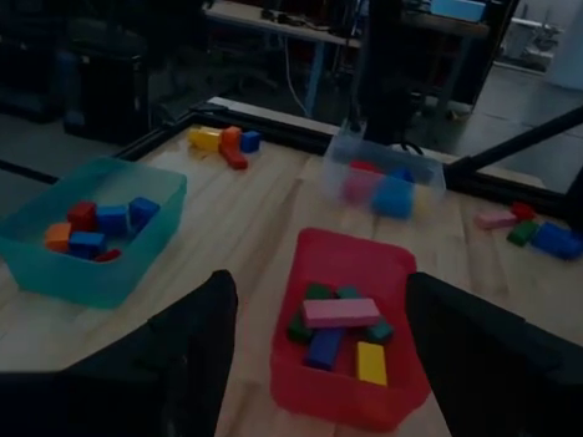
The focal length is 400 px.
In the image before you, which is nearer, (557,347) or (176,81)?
(557,347)

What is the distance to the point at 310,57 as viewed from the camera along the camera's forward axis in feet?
11.326

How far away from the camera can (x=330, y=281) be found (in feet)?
1.512

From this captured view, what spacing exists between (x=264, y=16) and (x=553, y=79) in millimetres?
3896

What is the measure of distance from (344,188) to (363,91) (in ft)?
0.624

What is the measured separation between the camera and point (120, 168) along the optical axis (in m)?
0.502

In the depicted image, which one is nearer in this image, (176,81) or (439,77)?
(439,77)

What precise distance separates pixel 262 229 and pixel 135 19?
0.947 feet

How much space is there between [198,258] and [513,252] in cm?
45.7

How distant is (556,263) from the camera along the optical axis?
0.590 m

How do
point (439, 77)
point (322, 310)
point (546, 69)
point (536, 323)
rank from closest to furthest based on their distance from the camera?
1. point (322, 310)
2. point (536, 323)
3. point (439, 77)
4. point (546, 69)

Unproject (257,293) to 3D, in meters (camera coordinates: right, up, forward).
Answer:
(-0.038, -0.082, 0.440)

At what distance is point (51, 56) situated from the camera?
8.052ft

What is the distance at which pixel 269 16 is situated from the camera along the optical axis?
2.783m

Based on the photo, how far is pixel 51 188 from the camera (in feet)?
1.426

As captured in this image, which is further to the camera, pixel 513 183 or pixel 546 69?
pixel 546 69

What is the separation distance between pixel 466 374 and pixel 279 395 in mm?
273

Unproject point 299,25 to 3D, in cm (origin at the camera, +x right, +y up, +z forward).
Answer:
(5.3, 129.8, 271.5)

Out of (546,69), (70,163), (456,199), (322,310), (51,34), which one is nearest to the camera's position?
(322,310)

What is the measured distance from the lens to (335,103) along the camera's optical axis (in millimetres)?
3523

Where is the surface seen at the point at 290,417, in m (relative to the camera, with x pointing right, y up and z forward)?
(-0.001, -0.163, 0.326)

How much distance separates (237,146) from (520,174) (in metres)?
0.589

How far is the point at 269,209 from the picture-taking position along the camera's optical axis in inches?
23.18
